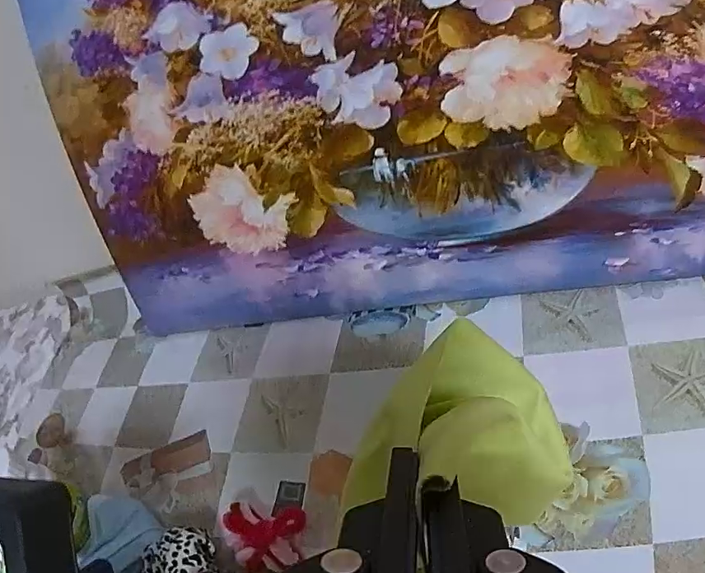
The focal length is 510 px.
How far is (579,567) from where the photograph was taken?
20.2 centimetres

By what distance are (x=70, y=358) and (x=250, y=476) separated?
32.0 centimetres

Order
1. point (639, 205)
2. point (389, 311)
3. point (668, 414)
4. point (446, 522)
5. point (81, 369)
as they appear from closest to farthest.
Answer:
point (446, 522), point (668, 414), point (639, 205), point (389, 311), point (81, 369)

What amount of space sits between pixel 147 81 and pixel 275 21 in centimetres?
10.9

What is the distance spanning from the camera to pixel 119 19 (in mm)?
303

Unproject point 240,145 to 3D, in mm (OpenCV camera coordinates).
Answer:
(-78, -97, 332)

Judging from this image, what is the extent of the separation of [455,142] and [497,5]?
88mm

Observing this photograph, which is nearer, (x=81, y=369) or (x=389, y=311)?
(x=389, y=311)

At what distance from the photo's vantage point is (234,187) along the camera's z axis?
0.351 meters

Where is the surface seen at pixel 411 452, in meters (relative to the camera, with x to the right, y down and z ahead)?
(0.014, 0.040, 0.116)

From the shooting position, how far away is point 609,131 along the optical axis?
25.9 centimetres

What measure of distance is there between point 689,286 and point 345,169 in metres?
0.241

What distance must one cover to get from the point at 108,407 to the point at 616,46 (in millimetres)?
482

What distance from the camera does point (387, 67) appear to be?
281mm

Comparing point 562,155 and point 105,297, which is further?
point 105,297

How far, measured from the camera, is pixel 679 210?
0.267 metres

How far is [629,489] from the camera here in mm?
217

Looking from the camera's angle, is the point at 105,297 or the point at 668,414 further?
the point at 105,297

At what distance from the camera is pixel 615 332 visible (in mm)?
283

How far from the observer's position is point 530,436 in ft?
0.425

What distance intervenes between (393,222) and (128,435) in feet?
0.912

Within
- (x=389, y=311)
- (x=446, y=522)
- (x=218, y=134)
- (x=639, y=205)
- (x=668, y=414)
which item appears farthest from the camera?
(x=389, y=311)

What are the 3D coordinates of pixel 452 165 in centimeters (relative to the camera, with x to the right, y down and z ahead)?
(6.0, -7.5, 30.1)
